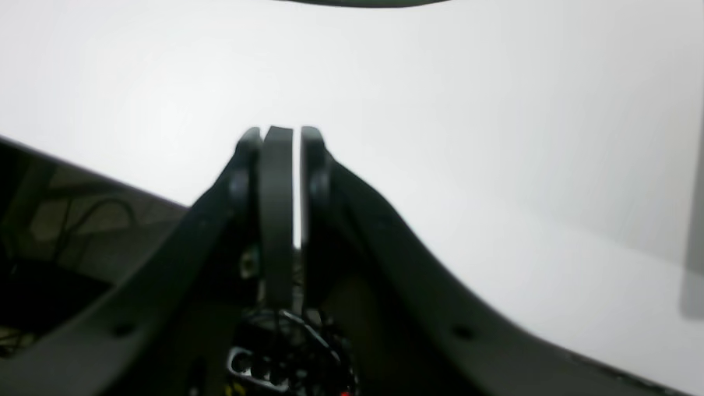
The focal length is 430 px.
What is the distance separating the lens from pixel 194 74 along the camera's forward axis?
0.163m

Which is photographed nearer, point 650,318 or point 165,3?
point 165,3

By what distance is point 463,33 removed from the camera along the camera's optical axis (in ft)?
0.829

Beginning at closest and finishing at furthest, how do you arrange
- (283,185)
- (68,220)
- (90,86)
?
(283,185) → (90,86) → (68,220)

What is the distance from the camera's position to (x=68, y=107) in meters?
0.138

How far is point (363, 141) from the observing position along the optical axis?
0.203 metres

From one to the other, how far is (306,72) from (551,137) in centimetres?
17.7

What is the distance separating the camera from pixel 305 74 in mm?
191

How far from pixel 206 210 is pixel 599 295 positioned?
0.917ft

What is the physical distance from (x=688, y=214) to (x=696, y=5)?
229mm

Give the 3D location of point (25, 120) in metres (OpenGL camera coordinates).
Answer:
(-0.108, 0.026, -0.131)

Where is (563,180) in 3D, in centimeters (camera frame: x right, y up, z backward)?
(13.4, 1.2, -28.5)

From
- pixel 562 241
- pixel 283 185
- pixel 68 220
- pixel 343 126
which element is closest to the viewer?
pixel 283 185

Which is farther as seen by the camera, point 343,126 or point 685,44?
point 685,44

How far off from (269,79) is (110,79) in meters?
0.063

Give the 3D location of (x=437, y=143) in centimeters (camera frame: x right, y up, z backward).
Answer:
(4.4, 2.9, -23.0)

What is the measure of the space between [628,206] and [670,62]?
0.534 feet

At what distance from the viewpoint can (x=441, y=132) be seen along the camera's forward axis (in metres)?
0.233

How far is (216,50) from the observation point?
0.556ft

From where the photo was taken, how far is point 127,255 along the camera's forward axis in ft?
2.564

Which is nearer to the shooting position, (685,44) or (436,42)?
(436,42)

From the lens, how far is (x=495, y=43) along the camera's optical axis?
268 millimetres

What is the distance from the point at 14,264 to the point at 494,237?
0.768 meters
